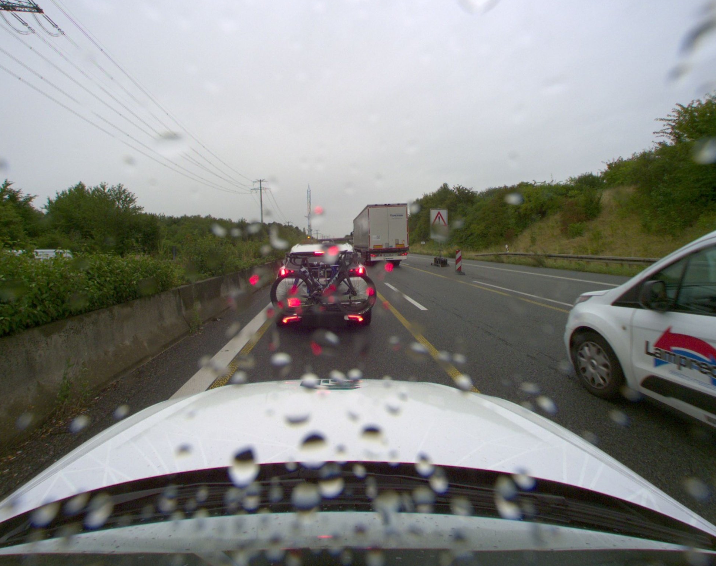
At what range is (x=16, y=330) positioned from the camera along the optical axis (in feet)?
9.41

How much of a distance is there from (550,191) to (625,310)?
128 feet

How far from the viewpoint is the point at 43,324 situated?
3255 mm

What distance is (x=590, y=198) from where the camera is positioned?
97.6ft

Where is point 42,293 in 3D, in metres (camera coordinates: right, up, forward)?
(-2.93, -0.10, 3.10)

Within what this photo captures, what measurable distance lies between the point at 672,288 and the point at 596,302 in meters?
1.05

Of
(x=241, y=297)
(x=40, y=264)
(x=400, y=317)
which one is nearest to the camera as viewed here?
(x=40, y=264)

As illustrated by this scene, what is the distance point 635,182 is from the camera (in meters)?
25.6

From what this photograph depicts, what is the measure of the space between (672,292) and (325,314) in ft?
12.9

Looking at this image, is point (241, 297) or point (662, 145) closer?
point (241, 297)

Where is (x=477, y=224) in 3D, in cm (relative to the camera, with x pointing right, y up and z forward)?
(1357, 684, 4245)

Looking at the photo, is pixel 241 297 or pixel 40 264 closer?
pixel 40 264

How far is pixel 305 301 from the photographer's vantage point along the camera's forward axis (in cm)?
563

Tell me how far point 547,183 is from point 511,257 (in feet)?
59.0

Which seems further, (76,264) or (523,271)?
(523,271)

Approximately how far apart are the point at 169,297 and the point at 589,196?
32.8 metres

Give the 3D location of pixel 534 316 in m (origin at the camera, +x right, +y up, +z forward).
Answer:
(3.51, -0.62, 7.72)

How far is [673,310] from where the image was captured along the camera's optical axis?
9.38 feet

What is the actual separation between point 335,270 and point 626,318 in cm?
373

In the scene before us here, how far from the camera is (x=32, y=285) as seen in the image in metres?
2.96

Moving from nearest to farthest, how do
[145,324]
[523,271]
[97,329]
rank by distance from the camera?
[97,329] → [145,324] → [523,271]

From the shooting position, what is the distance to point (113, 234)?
37196 mm

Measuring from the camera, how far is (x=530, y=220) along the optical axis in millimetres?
37548
